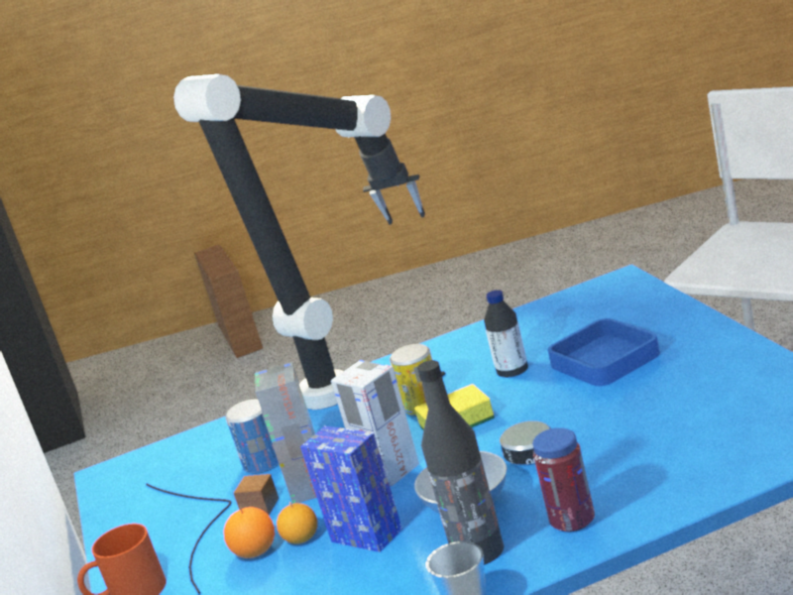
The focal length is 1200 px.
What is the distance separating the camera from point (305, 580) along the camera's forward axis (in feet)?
5.710

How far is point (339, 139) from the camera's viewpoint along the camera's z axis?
481.0 cm

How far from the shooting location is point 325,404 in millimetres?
2228

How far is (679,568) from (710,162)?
2573 mm

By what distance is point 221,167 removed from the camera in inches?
80.64

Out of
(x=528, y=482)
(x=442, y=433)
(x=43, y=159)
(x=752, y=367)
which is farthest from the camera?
(x=43, y=159)

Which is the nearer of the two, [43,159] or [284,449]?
[284,449]

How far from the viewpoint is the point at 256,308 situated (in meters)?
5.037

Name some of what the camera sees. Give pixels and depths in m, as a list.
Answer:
- can (520, 441): 1.879 m

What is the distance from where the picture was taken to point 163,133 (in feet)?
15.534

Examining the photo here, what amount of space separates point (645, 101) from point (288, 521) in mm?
3476

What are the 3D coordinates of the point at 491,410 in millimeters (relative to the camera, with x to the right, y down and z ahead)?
(161, 191, 2032)

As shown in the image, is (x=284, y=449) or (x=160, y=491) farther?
(x=160, y=491)

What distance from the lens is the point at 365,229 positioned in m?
4.957

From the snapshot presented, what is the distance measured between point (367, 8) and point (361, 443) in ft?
10.531

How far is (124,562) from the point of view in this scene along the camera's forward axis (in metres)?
1.759

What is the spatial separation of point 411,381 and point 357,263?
2943 mm

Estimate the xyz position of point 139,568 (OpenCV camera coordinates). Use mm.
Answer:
(-381, 402, 1772)
